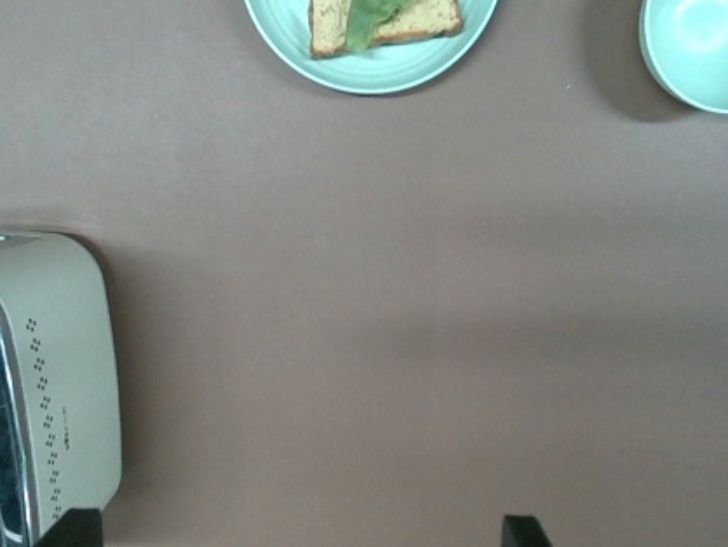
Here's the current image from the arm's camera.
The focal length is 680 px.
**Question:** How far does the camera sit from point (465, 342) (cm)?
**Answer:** About 57.6 cm

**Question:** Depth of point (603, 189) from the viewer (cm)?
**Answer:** About 55.4 cm

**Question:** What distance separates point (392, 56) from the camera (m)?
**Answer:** About 0.530 m

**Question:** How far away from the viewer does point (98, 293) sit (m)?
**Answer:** About 0.533 m

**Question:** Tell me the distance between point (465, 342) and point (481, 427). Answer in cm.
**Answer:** About 7.9 cm

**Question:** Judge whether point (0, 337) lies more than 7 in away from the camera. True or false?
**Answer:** True

